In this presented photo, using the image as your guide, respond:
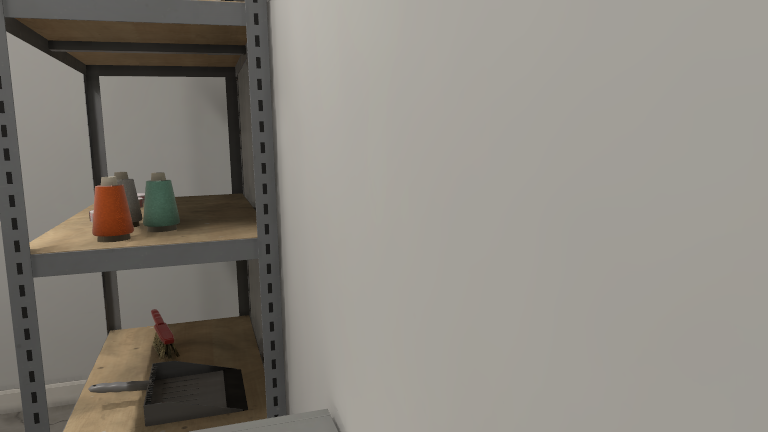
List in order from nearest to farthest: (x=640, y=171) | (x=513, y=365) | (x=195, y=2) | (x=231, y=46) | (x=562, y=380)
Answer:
1. (x=640, y=171)
2. (x=562, y=380)
3. (x=513, y=365)
4. (x=195, y=2)
5. (x=231, y=46)

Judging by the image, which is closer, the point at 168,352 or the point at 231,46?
the point at 231,46

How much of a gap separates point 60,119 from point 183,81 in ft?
1.686

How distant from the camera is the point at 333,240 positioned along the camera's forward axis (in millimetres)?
634

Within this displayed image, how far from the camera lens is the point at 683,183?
16.7 centimetres

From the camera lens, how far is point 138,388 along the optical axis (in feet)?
4.324

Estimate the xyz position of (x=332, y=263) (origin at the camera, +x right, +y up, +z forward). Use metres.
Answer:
(-0.058, -0.054, 0.647)

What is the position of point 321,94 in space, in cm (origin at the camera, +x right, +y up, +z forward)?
(-7.1, 13.7, 64.6)

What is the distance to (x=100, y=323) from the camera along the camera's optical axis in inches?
98.41

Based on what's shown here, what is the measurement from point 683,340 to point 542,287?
0.245ft

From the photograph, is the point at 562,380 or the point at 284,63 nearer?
the point at 562,380

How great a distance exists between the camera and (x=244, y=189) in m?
1.953

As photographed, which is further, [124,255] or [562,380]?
[124,255]

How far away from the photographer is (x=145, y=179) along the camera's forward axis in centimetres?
248.1

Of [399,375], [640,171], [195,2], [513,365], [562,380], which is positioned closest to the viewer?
[640,171]

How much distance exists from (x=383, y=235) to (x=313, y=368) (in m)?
0.428

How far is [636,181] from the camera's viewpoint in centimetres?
18.5

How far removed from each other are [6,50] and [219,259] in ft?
1.568

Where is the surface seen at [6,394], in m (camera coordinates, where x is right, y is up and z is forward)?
(-1.591, -0.752, 2.409)

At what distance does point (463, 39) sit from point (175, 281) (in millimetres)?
2507

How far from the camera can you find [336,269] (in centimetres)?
62.9

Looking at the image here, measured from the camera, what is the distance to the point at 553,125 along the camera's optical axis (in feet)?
0.745

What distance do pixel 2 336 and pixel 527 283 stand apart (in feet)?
9.009
